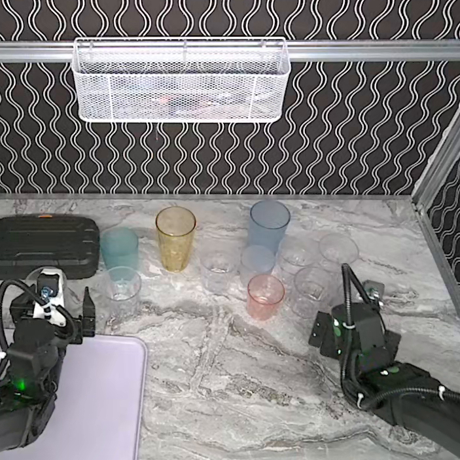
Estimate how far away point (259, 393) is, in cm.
91.4
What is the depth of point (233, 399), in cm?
90.4
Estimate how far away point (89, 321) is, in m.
0.821
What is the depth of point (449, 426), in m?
0.546
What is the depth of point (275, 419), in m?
0.883
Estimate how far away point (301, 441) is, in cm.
85.8
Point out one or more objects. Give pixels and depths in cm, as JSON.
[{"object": "clear plain glass", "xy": [220, 262], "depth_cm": 107.5}, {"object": "tall blue plastic cup", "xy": [269, 219], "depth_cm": 99.4}, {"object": "tall yellow plastic cup", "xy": [175, 228], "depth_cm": 99.6}]
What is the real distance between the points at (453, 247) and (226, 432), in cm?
71.0
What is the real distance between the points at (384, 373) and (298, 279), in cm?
32.4
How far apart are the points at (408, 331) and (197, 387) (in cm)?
45.4
